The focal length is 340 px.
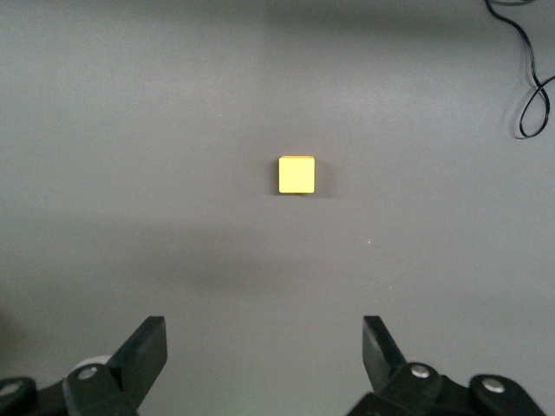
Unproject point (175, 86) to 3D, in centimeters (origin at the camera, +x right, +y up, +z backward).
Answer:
(-16.1, 19.0, -51.6)

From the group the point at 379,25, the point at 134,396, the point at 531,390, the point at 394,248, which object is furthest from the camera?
the point at 531,390

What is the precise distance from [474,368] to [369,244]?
296 mm

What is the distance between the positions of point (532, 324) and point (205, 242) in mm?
567

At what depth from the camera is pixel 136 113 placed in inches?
20.78

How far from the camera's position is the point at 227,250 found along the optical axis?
56.5 cm

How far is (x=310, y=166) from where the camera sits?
47.4 centimetres

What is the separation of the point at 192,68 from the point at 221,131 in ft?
0.335

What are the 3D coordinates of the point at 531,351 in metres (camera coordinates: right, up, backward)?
(0.430, -0.243, -0.569)

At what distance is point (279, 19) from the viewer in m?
0.489

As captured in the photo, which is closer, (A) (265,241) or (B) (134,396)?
(B) (134,396)

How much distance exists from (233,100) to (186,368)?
1.586ft

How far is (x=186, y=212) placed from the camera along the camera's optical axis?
0.556 meters

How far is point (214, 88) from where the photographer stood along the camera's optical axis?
0.513 meters

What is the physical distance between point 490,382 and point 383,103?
46.8cm

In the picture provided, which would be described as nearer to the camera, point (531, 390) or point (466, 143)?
point (466, 143)

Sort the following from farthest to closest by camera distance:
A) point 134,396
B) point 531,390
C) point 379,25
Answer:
point 531,390
point 379,25
point 134,396

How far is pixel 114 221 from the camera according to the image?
0.566m

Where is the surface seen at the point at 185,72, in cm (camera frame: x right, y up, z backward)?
(-14.5, 21.0, -51.1)

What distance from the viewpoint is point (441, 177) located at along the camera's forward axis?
52.0 centimetres

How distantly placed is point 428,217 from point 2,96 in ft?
2.333

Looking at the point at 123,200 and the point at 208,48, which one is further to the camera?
the point at 123,200

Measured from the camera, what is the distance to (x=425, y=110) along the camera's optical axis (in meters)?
0.502
